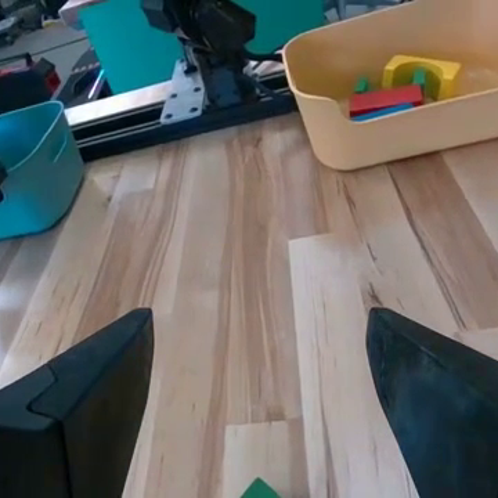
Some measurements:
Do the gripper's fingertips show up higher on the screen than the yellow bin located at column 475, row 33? no
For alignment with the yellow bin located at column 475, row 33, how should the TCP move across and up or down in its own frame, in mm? 219 mm right, then 106 mm up
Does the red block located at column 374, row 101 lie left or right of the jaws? right
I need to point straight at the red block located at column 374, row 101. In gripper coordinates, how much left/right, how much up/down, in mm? 121 mm right, then 46 mm up
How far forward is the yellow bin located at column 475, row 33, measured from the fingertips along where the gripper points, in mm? 357 mm
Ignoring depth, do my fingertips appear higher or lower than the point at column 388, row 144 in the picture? lower
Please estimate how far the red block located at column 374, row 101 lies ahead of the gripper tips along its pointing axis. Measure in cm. 32.2 cm
